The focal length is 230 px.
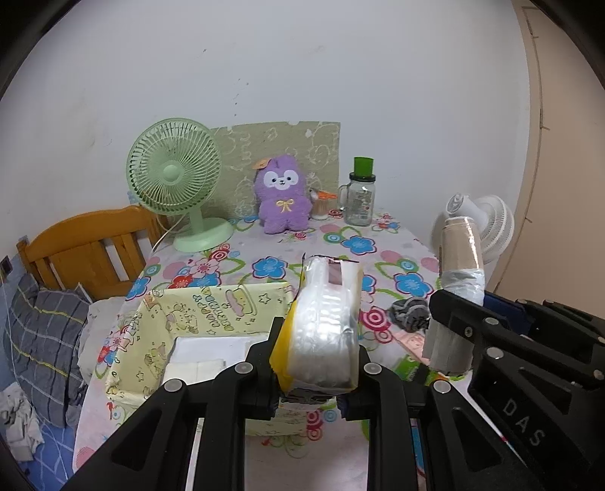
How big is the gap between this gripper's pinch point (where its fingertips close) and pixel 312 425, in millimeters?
169

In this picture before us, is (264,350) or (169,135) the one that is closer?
(264,350)

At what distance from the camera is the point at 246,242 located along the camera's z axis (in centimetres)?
55.9

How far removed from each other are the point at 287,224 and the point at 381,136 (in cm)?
42.3

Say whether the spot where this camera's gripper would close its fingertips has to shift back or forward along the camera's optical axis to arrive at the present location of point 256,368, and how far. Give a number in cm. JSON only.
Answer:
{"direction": "back", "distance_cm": 5.1}

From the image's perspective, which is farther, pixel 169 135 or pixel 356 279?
pixel 169 135

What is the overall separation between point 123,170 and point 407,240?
863 millimetres

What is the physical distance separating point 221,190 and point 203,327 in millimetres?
481

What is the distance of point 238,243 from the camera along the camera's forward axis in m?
0.56

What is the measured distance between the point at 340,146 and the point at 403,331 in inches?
21.94

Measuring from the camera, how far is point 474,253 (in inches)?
4.45

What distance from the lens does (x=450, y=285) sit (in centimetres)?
12.1

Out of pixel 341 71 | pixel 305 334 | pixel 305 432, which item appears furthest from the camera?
pixel 341 71

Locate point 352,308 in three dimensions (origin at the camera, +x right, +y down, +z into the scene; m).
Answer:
(0.016, 0.014, 0.074)

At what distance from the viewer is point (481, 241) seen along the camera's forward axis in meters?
0.65

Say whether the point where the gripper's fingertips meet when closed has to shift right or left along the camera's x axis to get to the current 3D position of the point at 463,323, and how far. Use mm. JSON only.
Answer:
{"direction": "right", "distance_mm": 78}

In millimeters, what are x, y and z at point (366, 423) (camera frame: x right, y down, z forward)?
(71, 182, 212)

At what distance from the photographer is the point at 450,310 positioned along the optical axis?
0.11 meters

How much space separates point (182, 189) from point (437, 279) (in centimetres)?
55.6

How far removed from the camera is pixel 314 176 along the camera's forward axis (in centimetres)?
67.6

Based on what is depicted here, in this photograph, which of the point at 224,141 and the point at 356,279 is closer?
the point at 356,279

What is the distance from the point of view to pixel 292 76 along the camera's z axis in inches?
19.32

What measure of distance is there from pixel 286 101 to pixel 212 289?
1.827ft

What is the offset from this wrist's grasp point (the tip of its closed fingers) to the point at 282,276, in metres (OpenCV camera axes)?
(-0.043, -0.010, 0.315)

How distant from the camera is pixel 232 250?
1.749 ft

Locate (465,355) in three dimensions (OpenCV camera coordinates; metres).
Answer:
(0.094, 0.054, 0.105)

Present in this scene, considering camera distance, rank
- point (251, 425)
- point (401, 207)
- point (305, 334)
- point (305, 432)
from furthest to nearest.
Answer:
1. point (401, 207)
2. point (305, 432)
3. point (251, 425)
4. point (305, 334)
